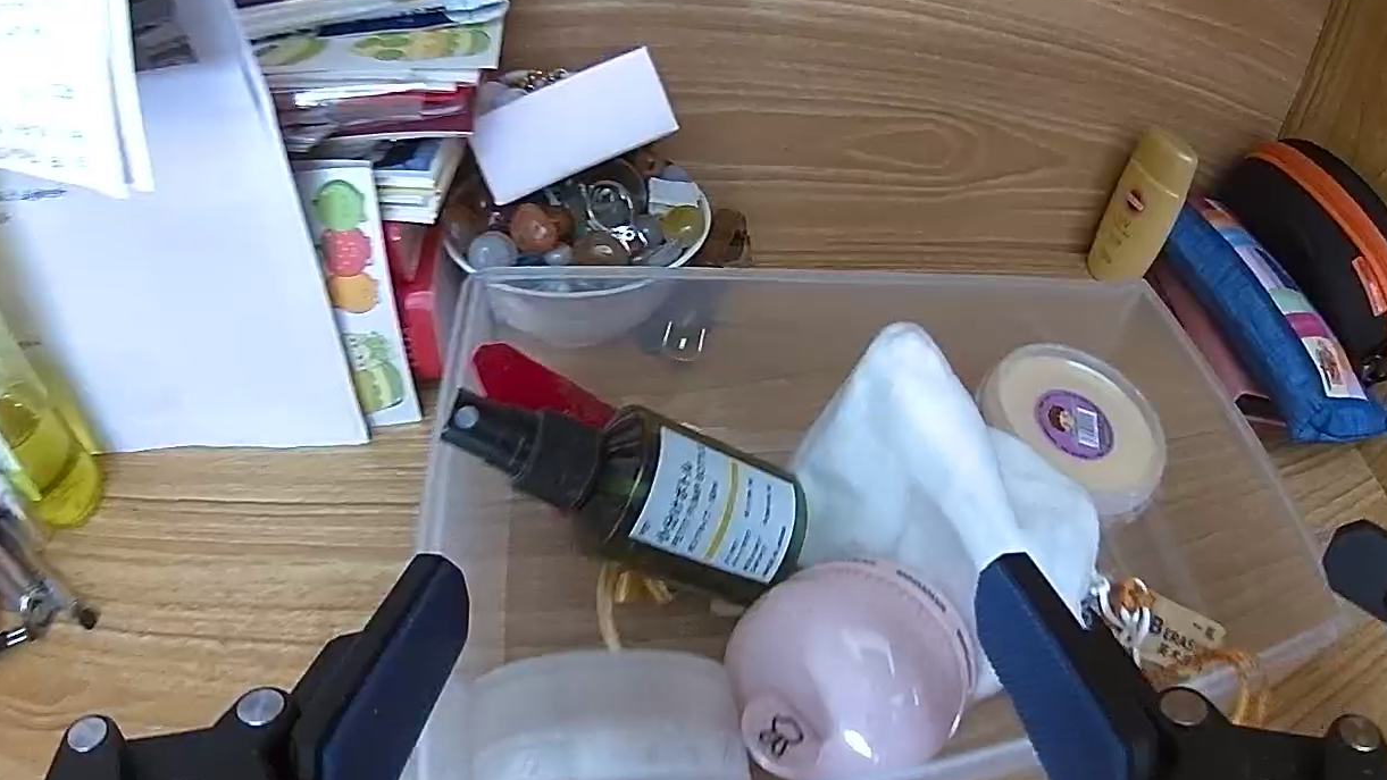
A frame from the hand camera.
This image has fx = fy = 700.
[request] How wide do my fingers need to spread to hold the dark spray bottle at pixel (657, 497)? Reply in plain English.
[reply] About 3.7 centimeters.
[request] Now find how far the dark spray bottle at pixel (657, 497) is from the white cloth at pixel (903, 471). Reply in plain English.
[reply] My estimate is 6.1 centimeters.
